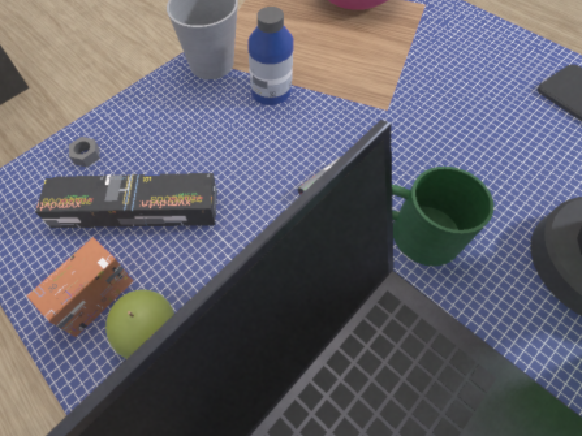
Estimate how far from the lens the bottle at pixel (271, 57) is. (Unit: cm) Number only.
48.0
Please tell me the depth of the surface at (533, 324) as seen from the camera. (Unit: cm) Number only.
43.0
What is the distance between the camera and the box at pixel (129, 201)? (Unit: cm) Number only.
43.1
Give the depth of the surface at (500, 391) relative to the camera. (Unit: cm) Number only.
39.0
How far off is the surface at (156, 21) from whoever took this picture? (Unit: cm) Number only.
199.7
